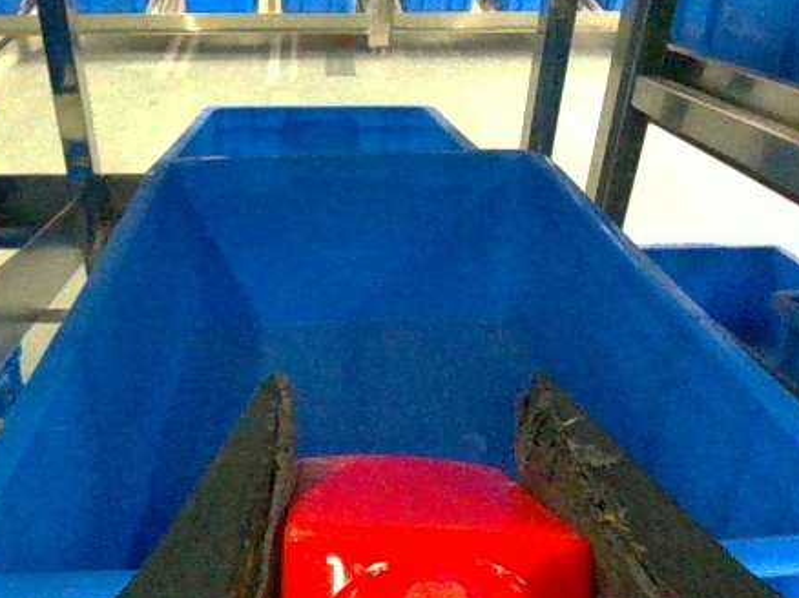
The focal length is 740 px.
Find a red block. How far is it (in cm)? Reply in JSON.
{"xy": [422, 555], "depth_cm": 7.0}
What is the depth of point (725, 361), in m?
0.342
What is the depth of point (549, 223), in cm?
57.9
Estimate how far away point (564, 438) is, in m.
0.080
